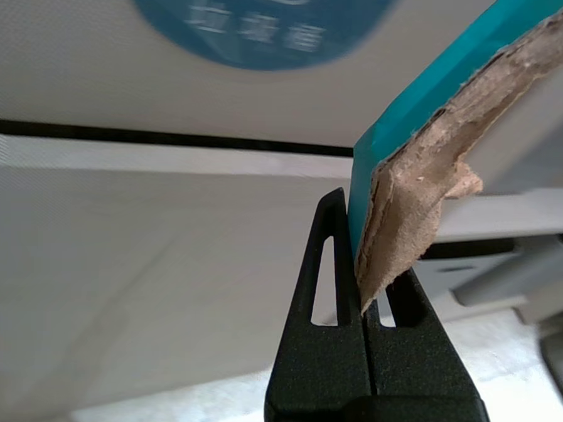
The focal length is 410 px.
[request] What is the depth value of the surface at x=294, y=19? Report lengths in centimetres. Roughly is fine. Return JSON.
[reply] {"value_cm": 16}
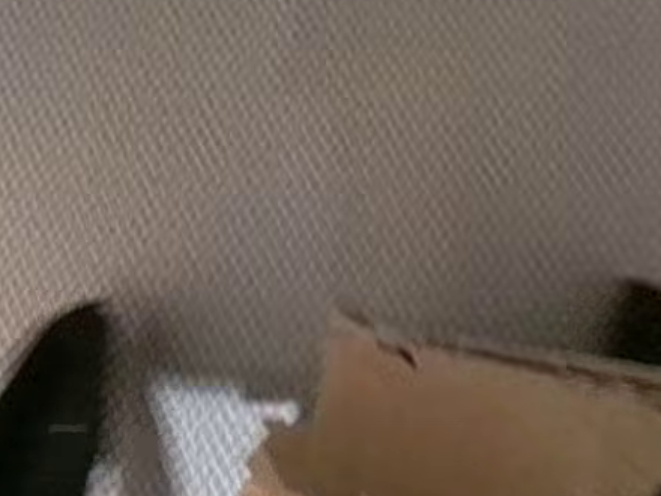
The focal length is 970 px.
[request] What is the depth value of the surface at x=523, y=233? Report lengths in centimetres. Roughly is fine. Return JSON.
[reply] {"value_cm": 13}
